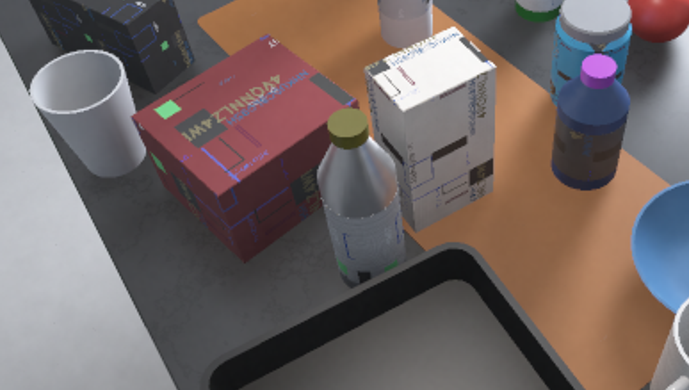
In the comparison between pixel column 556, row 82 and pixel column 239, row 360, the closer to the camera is pixel column 239, row 360.
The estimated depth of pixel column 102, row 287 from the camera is 64 inches.
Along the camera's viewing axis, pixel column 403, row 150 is 27 inches out.
